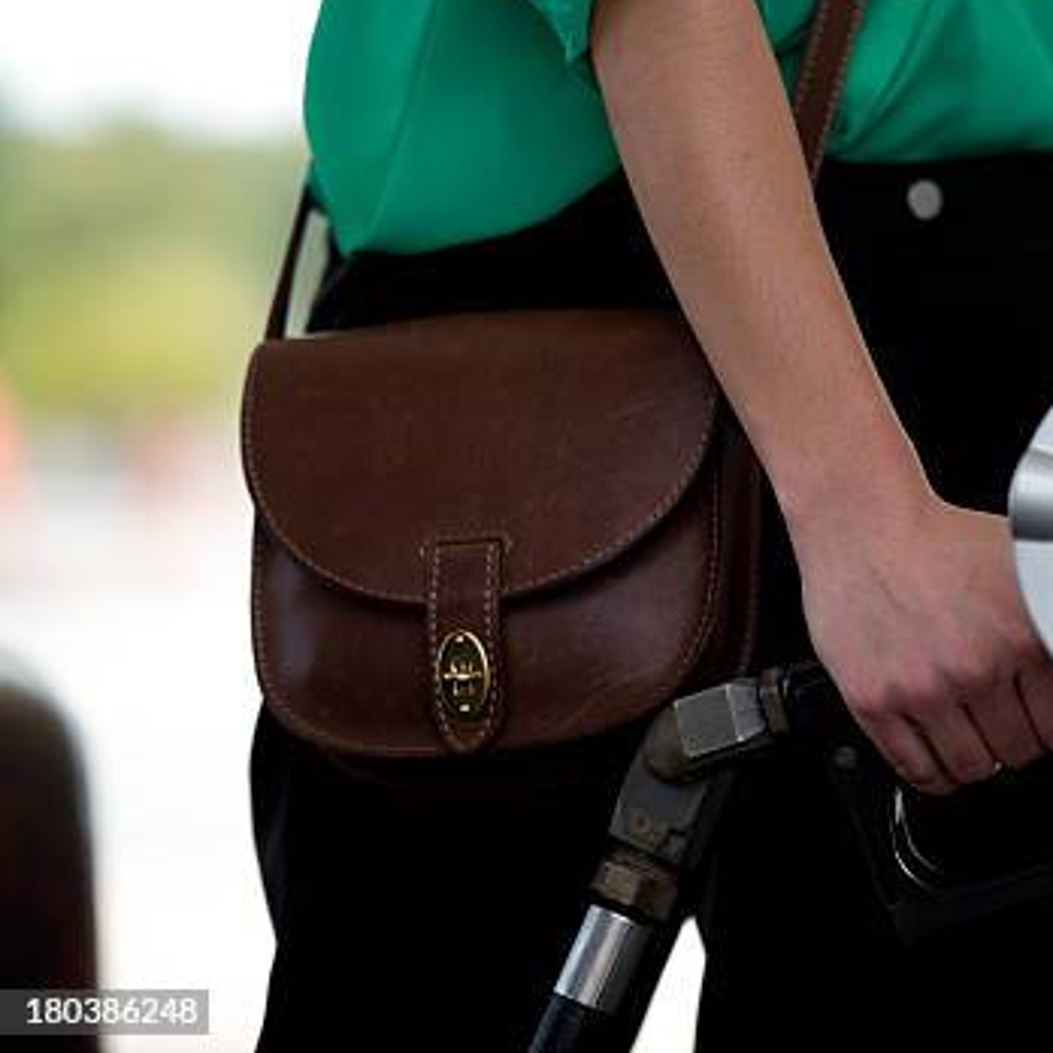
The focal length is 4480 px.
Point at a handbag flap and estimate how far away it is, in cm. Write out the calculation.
Position in the image: (473, 443)
Edge pixels: (249, 467), (715, 413)
Apparent size = sqrt((715 - 249)^2 + (467 - 413)^2) = 469 px
Physical size: about 18.5 cm
Distance = focal length * physical size / apparent size = 4480 * 18.5 / 469 = 176.7 cm
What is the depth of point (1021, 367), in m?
1.824
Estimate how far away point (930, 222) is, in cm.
180.3
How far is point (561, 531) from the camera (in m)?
1.739
